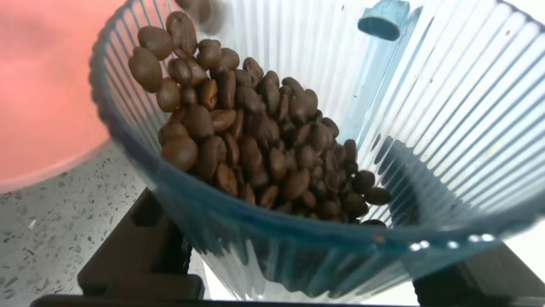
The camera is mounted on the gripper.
- camera distance: the spot at 19,283 less than the spot at 91,230? (Y/N)
- Y
- The spot at 138,237 or the spot at 60,290, which one's closer?
- the spot at 138,237
- The spot at 91,230 from the spot at 19,283, distance? I need it in centimeters. Round it.
- 4 centimetres
